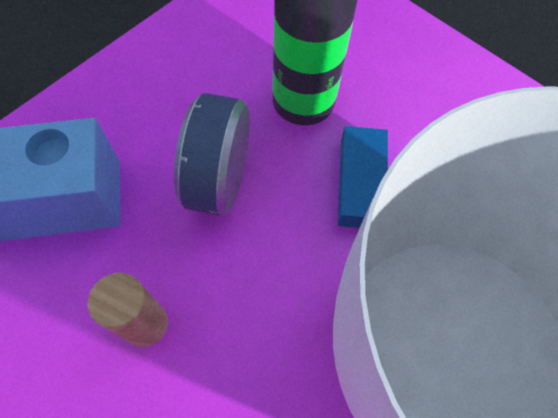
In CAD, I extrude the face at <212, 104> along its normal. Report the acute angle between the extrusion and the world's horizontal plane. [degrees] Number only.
68
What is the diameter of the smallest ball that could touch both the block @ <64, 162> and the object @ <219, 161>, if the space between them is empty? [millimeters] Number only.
50
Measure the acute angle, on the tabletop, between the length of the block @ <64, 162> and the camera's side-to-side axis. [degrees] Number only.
9
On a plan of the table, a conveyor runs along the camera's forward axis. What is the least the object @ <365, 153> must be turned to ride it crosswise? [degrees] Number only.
85
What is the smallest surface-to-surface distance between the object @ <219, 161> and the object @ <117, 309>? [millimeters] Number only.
63
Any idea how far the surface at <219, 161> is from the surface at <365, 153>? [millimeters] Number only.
128
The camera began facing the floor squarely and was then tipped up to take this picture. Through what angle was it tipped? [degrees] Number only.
24
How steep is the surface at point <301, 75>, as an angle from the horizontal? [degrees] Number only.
90
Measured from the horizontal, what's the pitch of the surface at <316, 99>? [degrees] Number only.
90
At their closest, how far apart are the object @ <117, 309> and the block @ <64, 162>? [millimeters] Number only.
64
